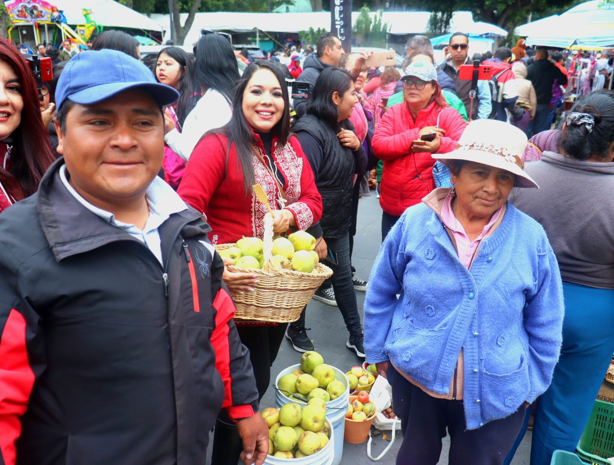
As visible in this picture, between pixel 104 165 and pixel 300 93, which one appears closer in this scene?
pixel 104 165

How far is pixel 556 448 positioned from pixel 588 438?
0.65 metres

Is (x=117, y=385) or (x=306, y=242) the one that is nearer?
(x=117, y=385)

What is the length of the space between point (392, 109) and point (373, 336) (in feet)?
8.43

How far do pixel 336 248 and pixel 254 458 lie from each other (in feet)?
7.81

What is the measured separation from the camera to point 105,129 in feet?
4.44

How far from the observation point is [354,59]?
6.34 metres

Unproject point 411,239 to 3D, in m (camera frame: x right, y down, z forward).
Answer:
(0.47, 0.03, 2.19)

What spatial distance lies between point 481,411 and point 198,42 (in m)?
3.26

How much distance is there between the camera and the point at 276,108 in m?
2.73

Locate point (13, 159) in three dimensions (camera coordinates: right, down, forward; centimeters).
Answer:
(-121, -30, 200)

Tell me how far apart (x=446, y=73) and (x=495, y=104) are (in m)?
1.91

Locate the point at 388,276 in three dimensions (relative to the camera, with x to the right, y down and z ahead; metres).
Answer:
(0.39, 0.21, 2.33)

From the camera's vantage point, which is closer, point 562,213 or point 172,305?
point 172,305

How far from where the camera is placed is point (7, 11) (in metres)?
12.1

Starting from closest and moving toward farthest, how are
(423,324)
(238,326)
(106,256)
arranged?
(106,256)
(423,324)
(238,326)

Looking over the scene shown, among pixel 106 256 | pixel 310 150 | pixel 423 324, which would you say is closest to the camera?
pixel 106 256

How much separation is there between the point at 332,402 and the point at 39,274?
7.13ft

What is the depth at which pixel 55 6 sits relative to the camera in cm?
2036

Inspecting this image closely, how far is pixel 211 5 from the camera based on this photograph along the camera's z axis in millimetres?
44500

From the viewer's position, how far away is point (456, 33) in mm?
6770

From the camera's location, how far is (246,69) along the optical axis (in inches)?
112

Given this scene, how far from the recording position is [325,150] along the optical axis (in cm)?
384
